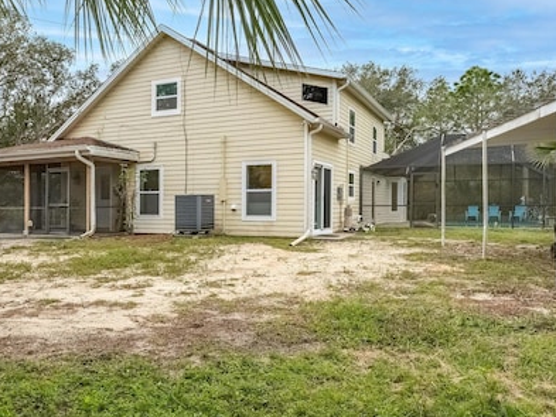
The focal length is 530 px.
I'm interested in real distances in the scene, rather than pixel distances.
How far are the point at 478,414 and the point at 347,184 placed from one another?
1318cm

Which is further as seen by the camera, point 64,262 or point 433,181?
point 433,181

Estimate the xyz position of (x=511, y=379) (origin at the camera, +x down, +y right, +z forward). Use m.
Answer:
(0.98, 1.32, 3.09)

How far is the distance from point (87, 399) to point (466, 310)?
3.51m

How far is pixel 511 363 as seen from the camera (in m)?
3.36

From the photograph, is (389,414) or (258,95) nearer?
(389,414)

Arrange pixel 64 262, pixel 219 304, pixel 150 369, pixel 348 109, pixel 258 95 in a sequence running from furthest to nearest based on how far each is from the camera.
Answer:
pixel 348 109 → pixel 258 95 → pixel 64 262 → pixel 219 304 → pixel 150 369

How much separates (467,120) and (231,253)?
83.0 ft

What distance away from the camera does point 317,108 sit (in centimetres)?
1464

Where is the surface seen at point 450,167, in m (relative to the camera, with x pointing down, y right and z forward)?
(-1.52, 6.40, 20.21)

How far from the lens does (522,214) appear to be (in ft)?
61.2

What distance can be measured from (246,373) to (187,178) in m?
10.6

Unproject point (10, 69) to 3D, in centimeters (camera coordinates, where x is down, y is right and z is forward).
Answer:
(-514, -993, 1897)

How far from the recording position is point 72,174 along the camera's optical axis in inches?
519

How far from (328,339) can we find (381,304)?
52.7 inches

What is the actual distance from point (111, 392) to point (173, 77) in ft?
38.7

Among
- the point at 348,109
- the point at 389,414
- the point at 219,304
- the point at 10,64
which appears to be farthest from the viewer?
the point at 10,64

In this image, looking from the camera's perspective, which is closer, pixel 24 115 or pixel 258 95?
pixel 258 95

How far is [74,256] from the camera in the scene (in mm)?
8927

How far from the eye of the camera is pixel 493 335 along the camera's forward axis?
159 inches

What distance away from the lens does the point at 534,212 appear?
62.3ft

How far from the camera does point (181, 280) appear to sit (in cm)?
658

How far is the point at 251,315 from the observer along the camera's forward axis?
463 cm
